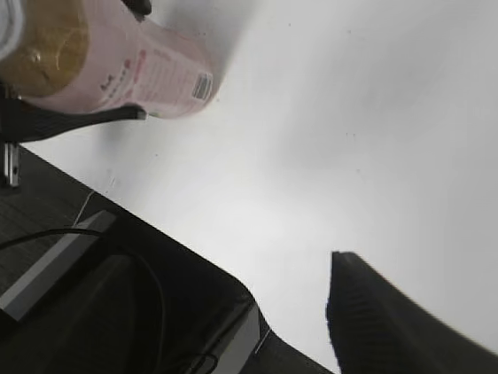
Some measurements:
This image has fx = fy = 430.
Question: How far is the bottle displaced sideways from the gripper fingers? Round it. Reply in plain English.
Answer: 6 cm to the left, roughly.

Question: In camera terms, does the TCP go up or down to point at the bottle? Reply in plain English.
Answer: It's up.

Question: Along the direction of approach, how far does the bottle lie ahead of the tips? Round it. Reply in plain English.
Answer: 9 cm forward.

